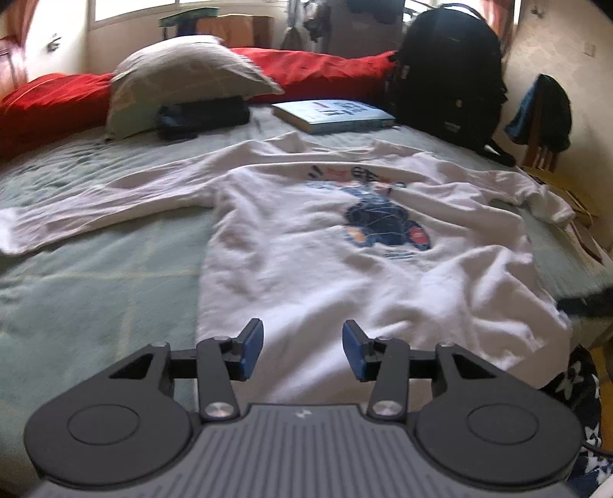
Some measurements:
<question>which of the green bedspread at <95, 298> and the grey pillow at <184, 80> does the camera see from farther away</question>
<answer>The grey pillow</answer>
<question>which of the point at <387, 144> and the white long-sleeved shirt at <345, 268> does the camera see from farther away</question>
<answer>The point at <387, 144></answer>
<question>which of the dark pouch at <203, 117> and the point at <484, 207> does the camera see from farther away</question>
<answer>The dark pouch at <203, 117></answer>
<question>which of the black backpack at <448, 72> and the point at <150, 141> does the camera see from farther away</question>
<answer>The black backpack at <448, 72></answer>
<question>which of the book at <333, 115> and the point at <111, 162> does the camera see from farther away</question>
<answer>The book at <333, 115></answer>
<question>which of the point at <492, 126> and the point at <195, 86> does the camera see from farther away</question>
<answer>The point at <492, 126></answer>
